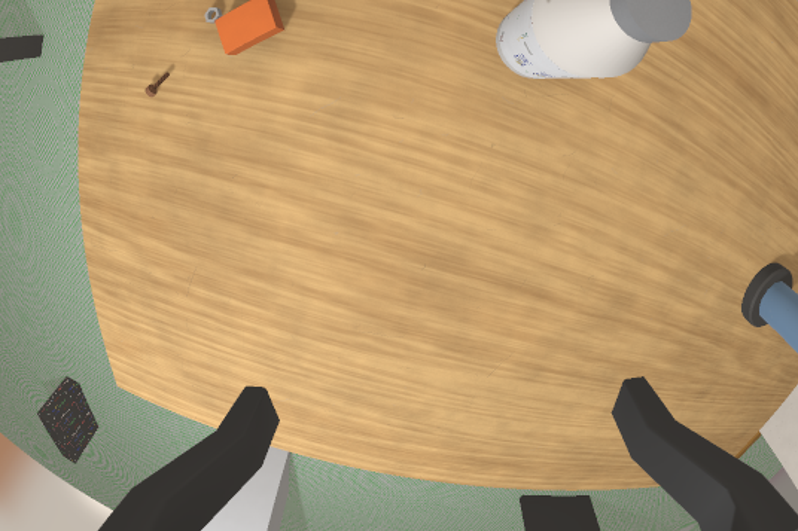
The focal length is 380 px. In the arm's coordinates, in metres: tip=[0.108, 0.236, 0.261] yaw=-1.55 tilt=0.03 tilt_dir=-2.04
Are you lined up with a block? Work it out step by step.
Block: at (249, 26)
Where the gripper would land: (432, 181)
Error right in the picture ≈ -0.136 m
Error up in the picture ≈ 0.143 m
Picture right, in the arm's axes = (cos(yaw), sin(yaw)) = (cos(-1.55), sin(-1.55)) = (0.021, -1.000)
Picture up, in the arm's axes = (-sin(yaw), cos(yaw)) = (1.000, 0.021)
Move = error right * picture right + error up * picture up = -0.136 * (0.021, -1.000) + 0.143 * (1.000, 0.021) = (0.140, 0.139) m
Target = tip + move = (0.108, 0.236) + (0.140, 0.139) = (0.248, 0.375) m
Distance to move = sqrt(0.140^2 + 0.139^2) = 0.197 m
Lined up (within 0.02 m)? 0.197 >= 0.02, so no
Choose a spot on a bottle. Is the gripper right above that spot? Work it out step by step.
Bottle: at (587, 34)
Where the gripper would land: (432, 181)
Error right in the picture ≈ 0.066 m
Error up in the picture ≈ 0.104 m
Picture right, in the arm's axes = (cos(yaw), sin(yaw)) = (cos(-1.55), sin(-1.55)) = (0.021, -1.000)
Picture up, in the arm's axes = (-sin(yaw), cos(yaw)) = (1.000, 0.021)
Move = error right * picture right + error up * picture up = 0.066 * (0.021, -1.000) + 0.104 * (1.000, 0.021) = (0.105, -0.064) m
Target = tip + move = (0.108, 0.236) + (0.105, -0.064) = (0.213, 0.172) m
Distance to move = sqrt(0.105^2 + (-0.064)^2) = 0.123 m
Lined up (within 0.02 m)? 0.123 >= 0.02, so no
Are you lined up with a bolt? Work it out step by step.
Bolt: at (152, 88)
Where the gripper would land: (432, 181)
Error right in the picture ≈ -0.248 m
Error up in the picture ≈ 0.115 m
Picture right, in the arm's axes = (cos(yaw), sin(yaw)) = (cos(-1.55), sin(-1.55)) = (0.021, -1.000)
Picture up, in the arm's axes = (-sin(yaw), cos(yaw)) = (1.000, 0.021)
Move = error right * picture right + error up * picture up = -0.248 * (0.021, -1.000) + 0.115 * (1.000, 0.021) = (0.110, 0.250) m
Target = tip + move = (0.108, 0.236) + (0.110, 0.250) = (0.218, 0.486) m
Distance to move = sqrt(0.110^2 + 0.250^2) = 0.273 m
Lined up (within 0.02 m)? 0.273 >= 0.02, so no
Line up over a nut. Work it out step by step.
Nut: at (209, 14)
Where the gripper would land: (432, 181)
Error right in the picture ≈ -0.181 m
Error up in the picture ≈ 0.167 m
Picture right, in the arm's axes = (cos(yaw), sin(yaw)) = (cos(-1.55), sin(-1.55)) = (0.021, -1.000)
Picture up, in the arm's axes = (-sin(yaw), cos(yaw)) = (1.000, 0.021)
Move = error right * picture right + error up * picture up = -0.181 * (0.021, -1.000) + 0.167 * (1.000, 0.021) = (0.163, 0.185) m
Target = tip + move = (0.108, 0.236) + (0.163, 0.185) = (0.271, 0.421) m
Distance to move = sqrt(0.163^2 + 0.185^2) = 0.247 m
Lined up to begin with (within 0.02 m)? 0.247 >= 0.02, so no
